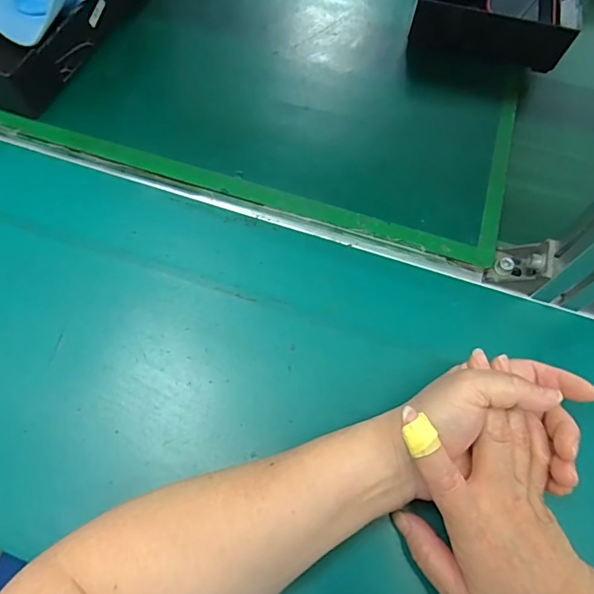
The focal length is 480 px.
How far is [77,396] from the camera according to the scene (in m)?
0.382

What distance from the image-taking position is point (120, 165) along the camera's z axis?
17.60 inches

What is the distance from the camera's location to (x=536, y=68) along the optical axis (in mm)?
502

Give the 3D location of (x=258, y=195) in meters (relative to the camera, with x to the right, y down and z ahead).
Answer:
(-0.035, -0.093, 0.432)

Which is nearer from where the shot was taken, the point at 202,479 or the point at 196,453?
the point at 202,479

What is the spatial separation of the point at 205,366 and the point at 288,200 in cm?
16.2

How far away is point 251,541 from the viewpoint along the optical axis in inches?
11.43

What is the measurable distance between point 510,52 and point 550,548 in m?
0.461

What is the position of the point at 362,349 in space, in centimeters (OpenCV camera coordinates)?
(5.4, 4.1, 40.5)

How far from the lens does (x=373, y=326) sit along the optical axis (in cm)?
41.1

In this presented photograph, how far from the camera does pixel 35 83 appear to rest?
435 millimetres

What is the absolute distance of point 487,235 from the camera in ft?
1.382

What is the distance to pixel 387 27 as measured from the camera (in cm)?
52.0

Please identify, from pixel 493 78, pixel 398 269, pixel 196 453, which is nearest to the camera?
pixel 196 453

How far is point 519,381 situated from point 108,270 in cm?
33.4

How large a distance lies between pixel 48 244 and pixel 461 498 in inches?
15.23

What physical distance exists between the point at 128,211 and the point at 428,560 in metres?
0.363

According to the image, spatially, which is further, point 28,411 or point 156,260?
point 156,260

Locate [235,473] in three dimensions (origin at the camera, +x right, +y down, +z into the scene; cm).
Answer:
(-4.0, 11.1, 31.9)

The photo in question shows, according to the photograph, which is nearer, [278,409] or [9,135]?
[278,409]

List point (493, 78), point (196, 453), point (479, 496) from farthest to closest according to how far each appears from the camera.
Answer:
point (493, 78) → point (196, 453) → point (479, 496)

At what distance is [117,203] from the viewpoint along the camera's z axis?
445mm

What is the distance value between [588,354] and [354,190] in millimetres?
233
